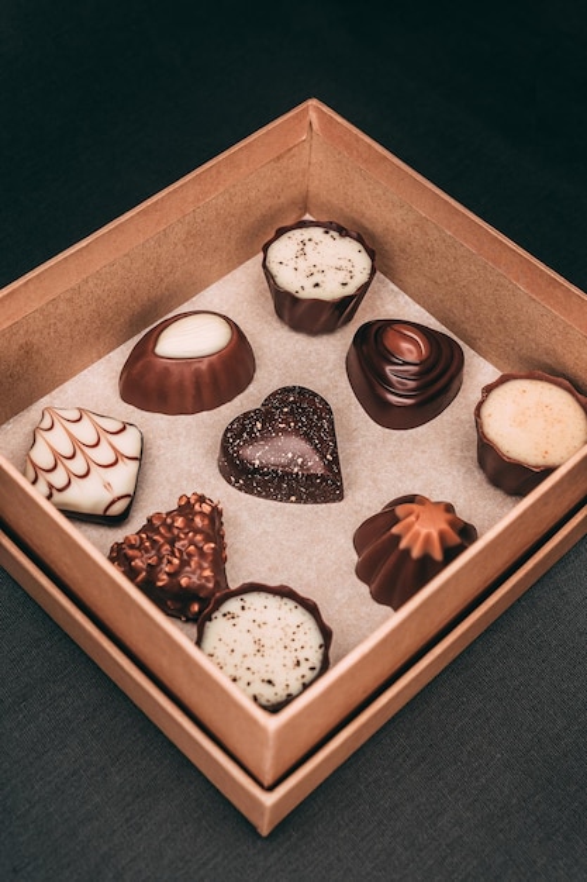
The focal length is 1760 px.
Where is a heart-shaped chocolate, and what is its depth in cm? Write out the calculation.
Location: (285, 450)
Opposite edges: (220, 444), (337, 452)
Apparent size = √((337 − 220)² + (452 − 444)²) = 117 px
Physical size ≈ 2.8 cm
Distance from the camera = focal length × physical size / apparent size = 1760 × 2.8 / 117 = 42.1 cm
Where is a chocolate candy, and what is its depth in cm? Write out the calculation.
Location: (266, 641)
Opposite edges: (209, 606), (320, 674)
Apparent size = √((320 − 209)² + (674 − 606)²) = 130 px
Physical size ≈ 2.9 cm
Distance from the camera = focal length × physical size / apparent size = 1760 × 2.9 / 130 = 39.3 cm
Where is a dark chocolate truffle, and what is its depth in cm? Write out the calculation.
Location: (187, 365)
Opposite edges: (120, 386), (249, 345)
Apparent size = √((249 − 120)² + (386 − 345)²) = 135 px
Physical size ≈ 3.3 cm
Distance from the camera = focal length × physical size / apparent size = 1760 × 3.3 / 135 = 43.0 cm
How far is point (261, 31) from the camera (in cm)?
52.5
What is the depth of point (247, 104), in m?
0.510
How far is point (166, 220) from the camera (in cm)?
42.7
